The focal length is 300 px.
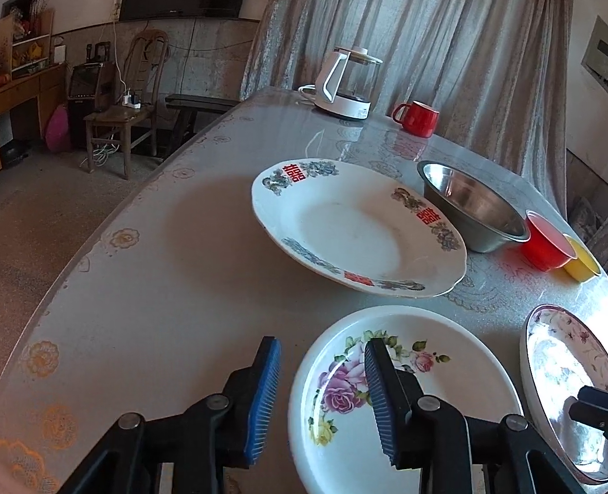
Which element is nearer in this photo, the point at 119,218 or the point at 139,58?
the point at 119,218

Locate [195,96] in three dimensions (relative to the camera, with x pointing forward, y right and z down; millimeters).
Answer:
(1798, -761, -1051)

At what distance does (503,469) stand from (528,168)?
7.028 feet

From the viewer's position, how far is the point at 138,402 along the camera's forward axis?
5.02 inches

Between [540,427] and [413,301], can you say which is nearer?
[540,427]

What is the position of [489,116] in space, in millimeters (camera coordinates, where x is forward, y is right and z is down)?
(1529, 1179, -874)

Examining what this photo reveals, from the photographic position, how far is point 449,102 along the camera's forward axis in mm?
1637

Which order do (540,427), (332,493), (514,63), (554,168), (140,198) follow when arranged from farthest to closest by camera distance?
(554,168) > (514,63) > (140,198) > (540,427) > (332,493)

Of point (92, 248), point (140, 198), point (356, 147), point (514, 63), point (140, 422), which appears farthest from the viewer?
point (514, 63)

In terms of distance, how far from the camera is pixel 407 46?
57.73 inches

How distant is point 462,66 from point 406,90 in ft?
1.400

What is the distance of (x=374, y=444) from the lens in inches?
5.22

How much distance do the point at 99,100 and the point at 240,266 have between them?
2.333m

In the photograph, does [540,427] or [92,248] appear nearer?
[540,427]

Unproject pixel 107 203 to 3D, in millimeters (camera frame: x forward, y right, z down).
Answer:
(1436, -1123, -267)

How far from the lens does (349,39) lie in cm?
150.0

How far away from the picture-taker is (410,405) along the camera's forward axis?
0.239 feet

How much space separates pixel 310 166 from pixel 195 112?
6.023ft

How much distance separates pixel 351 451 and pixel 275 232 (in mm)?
145

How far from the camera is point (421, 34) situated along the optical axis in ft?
4.594

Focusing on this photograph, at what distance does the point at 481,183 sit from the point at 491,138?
1.629 meters

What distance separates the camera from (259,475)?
0.376 feet

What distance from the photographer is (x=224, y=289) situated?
0.665 ft
